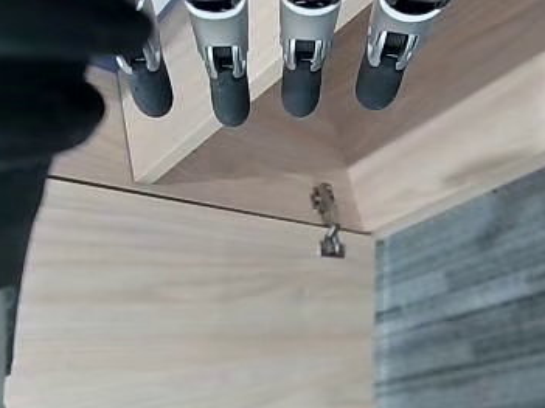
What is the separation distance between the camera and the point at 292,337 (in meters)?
0.59

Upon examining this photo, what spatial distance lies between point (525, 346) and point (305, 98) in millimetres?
597

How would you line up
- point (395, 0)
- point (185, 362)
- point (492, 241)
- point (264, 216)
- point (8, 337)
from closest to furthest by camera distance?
1. point (8, 337)
2. point (395, 0)
3. point (185, 362)
4. point (264, 216)
5. point (492, 241)

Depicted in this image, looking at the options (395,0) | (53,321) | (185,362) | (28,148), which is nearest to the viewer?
(28,148)

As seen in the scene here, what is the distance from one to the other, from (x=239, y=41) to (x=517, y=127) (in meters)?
0.56

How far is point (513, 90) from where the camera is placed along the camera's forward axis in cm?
62.4

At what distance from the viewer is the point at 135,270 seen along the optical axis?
423mm

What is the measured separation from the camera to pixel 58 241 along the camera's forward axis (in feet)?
1.21

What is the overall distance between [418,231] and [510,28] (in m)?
0.28

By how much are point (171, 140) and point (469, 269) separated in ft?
1.55

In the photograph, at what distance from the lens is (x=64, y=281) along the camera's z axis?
1.212 feet

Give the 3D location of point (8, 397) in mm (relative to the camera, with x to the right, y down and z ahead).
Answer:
(-188, 139, 327)

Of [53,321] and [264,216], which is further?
[264,216]

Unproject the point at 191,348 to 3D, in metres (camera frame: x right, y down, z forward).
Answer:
(-0.078, 0.140, 0.464)

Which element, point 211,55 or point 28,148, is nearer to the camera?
point 28,148

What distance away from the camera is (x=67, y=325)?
36.7 centimetres

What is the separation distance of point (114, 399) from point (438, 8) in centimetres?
37.8

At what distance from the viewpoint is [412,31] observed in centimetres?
14.1

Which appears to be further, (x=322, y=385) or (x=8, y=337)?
(x=322, y=385)

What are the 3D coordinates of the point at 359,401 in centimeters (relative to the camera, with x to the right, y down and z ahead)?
(11.6, 27.0, 68.5)

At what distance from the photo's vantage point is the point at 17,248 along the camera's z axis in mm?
64

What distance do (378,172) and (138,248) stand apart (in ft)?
1.33

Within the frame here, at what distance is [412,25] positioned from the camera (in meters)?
0.13
